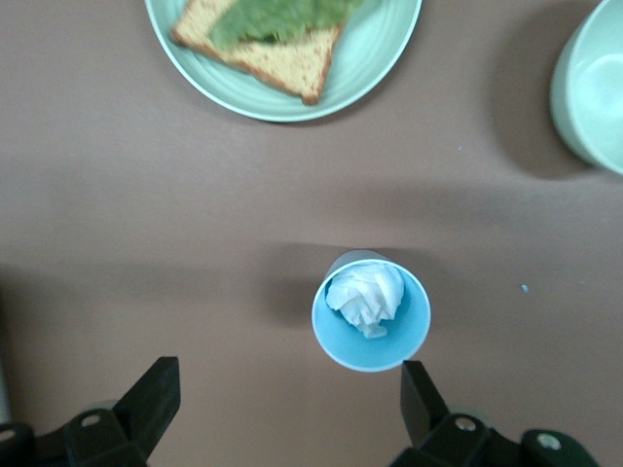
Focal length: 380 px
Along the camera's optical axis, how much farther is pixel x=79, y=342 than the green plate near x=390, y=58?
69 mm
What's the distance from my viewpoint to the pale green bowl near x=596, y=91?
286 mm
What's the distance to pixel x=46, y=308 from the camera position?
334 mm
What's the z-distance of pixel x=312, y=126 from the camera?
302 mm
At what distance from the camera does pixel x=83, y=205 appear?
316 mm
